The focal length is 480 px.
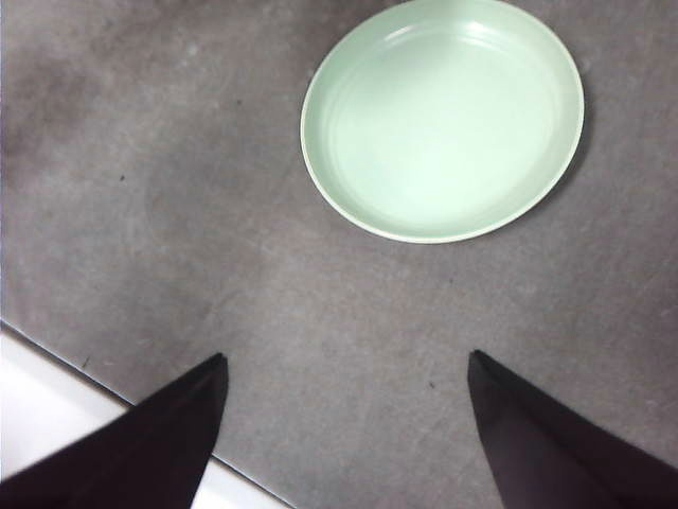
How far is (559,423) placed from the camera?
0.279 ft

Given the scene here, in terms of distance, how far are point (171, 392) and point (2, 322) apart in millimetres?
402

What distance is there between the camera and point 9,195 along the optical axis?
1.460ft

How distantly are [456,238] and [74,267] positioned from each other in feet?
1.034

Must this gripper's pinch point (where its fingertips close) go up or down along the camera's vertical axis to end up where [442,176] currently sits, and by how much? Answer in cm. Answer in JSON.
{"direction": "up", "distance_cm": 8.7}

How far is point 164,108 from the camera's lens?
43.5cm

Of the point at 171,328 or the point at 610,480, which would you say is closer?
the point at 610,480

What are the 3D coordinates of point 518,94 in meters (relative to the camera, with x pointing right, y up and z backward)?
(0.128, 0.119, -0.360)

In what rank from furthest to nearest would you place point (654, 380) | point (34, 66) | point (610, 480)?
point (34, 66)
point (654, 380)
point (610, 480)

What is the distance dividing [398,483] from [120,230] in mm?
297

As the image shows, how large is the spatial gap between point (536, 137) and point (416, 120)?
8.9 centimetres

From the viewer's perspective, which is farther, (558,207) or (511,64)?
(511,64)

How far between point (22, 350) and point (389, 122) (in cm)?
35.2

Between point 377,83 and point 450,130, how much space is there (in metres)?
0.075

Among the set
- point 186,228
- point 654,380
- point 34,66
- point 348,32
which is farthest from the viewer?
point 34,66

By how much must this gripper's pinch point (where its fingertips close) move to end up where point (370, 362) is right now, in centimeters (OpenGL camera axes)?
(1.5, -4.6, -20.6)

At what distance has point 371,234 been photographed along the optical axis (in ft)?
1.173

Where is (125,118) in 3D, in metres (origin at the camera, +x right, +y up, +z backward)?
(-0.204, 0.124, -0.442)

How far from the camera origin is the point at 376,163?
1.215 feet

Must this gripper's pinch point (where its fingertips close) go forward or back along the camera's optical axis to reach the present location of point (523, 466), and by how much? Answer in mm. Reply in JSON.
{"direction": "back", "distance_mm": 31}

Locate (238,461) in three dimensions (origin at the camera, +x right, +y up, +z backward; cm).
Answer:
(-7.4, -14.3, -32.8)

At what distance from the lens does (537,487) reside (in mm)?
88

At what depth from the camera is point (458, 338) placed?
0.321 meters

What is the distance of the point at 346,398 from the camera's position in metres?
0.325

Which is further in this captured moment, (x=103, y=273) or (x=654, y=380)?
(x=103, y=273)

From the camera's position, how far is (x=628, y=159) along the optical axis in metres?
0.333

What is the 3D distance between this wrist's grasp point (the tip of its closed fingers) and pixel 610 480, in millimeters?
66
